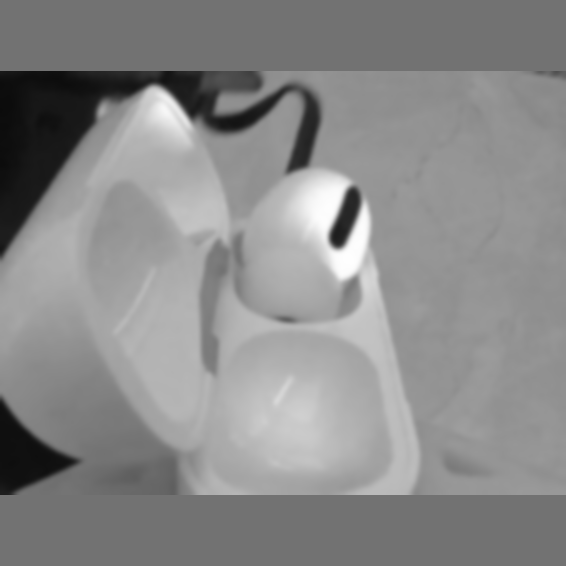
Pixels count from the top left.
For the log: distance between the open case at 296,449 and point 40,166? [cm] 13.2
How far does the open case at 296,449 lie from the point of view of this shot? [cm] 7.2
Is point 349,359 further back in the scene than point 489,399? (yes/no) No
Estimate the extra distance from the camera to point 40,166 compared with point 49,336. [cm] 12.4
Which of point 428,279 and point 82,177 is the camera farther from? point 428,279
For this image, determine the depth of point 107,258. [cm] 7.2
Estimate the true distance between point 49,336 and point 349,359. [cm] 3.2
